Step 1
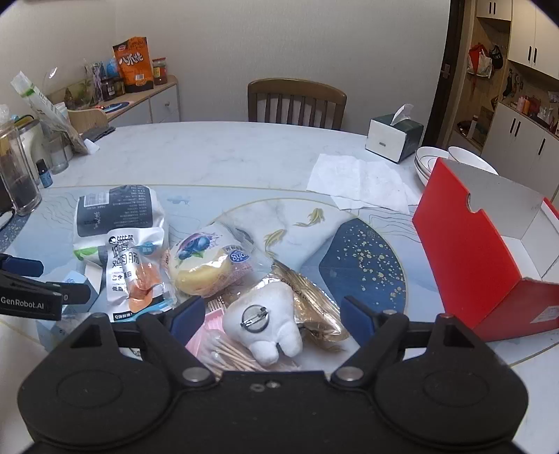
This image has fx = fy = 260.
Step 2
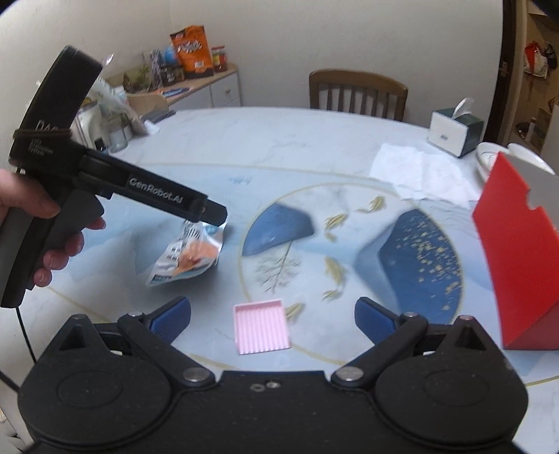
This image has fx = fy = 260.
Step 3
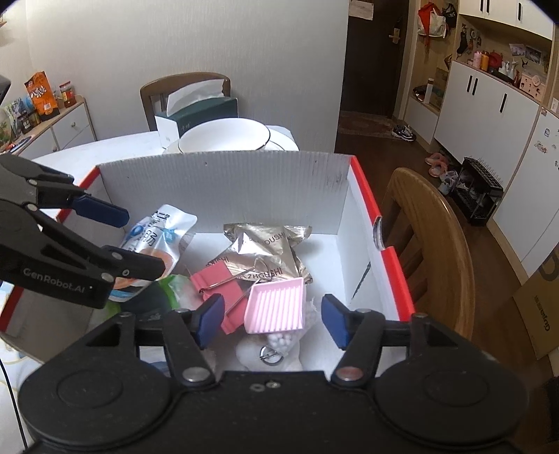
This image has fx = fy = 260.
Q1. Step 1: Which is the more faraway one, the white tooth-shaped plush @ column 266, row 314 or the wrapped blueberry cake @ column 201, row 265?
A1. the wrapped blueberry cake

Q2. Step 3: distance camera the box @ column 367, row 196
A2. 0.192m

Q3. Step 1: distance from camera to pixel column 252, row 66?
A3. 1.008m

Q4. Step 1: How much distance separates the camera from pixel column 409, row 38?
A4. 0.821m

